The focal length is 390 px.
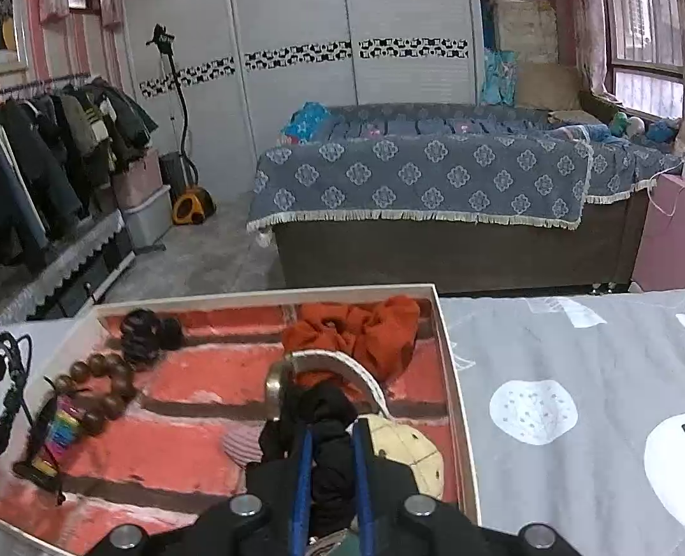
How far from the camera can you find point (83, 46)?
7.150 ft

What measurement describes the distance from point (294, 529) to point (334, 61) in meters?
3.381

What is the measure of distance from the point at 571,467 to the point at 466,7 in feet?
11.575

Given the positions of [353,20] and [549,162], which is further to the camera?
[353,20]

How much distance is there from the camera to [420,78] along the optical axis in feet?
9.661

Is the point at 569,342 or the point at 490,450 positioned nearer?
the point at 490,450

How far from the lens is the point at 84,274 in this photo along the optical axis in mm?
1866

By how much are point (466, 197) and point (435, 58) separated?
7.083 ft

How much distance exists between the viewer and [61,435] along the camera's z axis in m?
0.201

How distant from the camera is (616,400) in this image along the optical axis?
0.209 metres

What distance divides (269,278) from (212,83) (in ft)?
6.775

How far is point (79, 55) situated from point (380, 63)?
7.863ft

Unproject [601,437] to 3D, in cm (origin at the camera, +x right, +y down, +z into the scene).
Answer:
(16.1, 9.2, 18.8)

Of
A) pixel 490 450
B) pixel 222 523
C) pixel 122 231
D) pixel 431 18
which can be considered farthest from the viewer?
pixel 431 18

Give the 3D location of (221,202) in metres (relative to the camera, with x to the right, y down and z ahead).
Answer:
(-1.066, -0.688, 3.350)

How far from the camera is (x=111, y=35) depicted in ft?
8.308

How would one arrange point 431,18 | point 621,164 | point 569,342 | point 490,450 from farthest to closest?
point 431,18 > point 621,164 > point 569,342 > point 490,450

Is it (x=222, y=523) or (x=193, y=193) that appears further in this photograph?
(x=193, y=193)

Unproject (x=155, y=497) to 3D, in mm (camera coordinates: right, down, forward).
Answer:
(-113, 128, 189)

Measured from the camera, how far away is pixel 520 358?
0.262 metres

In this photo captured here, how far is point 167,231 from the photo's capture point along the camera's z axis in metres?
2.890

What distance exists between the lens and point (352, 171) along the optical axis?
1343mm

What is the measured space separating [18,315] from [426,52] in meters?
3.306
